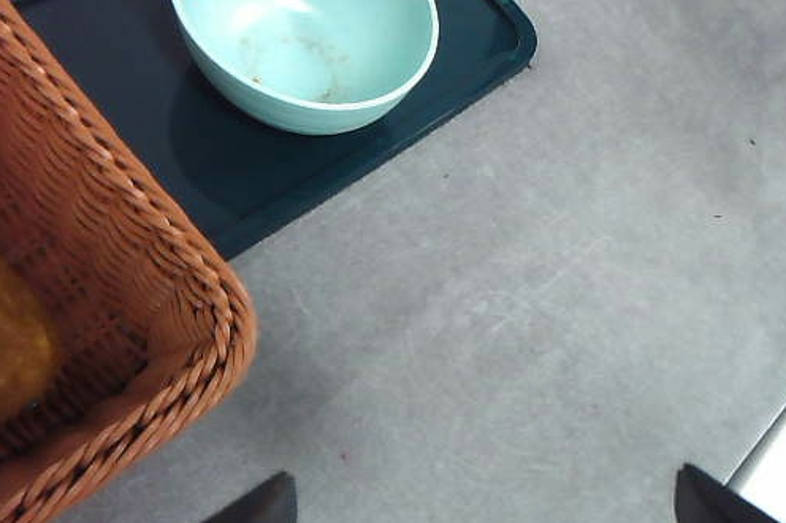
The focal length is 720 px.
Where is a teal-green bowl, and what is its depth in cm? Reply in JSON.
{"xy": [312, 29], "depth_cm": 38.6}
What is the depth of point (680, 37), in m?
0.502
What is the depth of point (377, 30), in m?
0.378
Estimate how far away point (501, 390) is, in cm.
36.1
